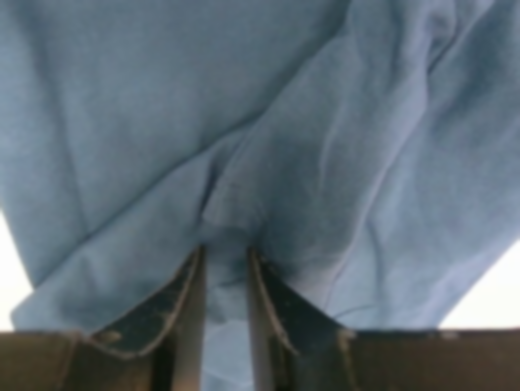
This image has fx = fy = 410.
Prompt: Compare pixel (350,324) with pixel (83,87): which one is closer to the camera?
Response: pixel (83,87)

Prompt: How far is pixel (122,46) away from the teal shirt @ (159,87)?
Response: 15 mm

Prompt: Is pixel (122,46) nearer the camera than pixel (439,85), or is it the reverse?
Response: pixel (122,46)

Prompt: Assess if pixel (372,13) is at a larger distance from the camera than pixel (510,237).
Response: no

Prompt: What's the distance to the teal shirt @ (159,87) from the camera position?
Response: 109 mm

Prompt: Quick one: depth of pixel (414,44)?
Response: 101 mm

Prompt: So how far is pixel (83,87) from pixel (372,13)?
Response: 75 mm

